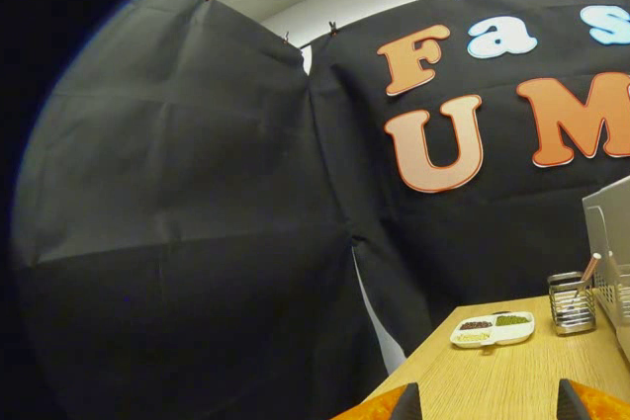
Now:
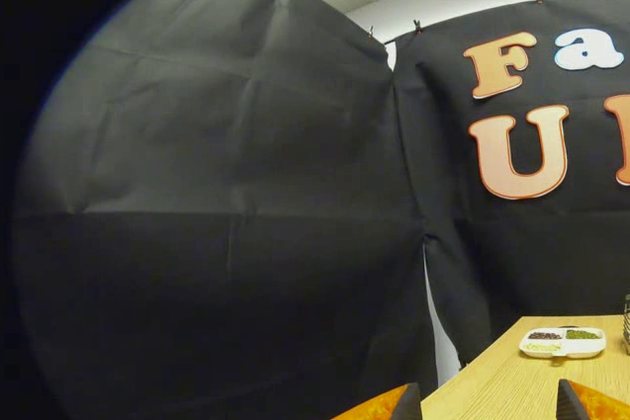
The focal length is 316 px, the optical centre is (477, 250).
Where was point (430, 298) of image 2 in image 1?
[366, 300]
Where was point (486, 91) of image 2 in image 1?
[399, 87]
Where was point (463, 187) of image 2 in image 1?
[385, 185]
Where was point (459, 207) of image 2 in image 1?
[383, 205]
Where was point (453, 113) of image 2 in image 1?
[369, 112]
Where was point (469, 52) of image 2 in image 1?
[382, 50]
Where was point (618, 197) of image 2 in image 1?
[537, 179]
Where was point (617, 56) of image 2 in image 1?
[531, 41]
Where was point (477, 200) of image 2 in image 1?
[399, 196]
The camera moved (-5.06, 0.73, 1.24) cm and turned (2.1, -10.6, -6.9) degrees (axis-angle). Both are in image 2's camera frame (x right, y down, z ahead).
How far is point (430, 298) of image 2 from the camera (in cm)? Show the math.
Match in image 1: (366, 300)
Lens distortion: too large to triangulate
Depth ≈ 115.6 cm
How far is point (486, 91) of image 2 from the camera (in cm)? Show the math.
Match in image 1: (399, 87)
Lens distortion: too large to triangulate
Depth ≈ 102.2 cm
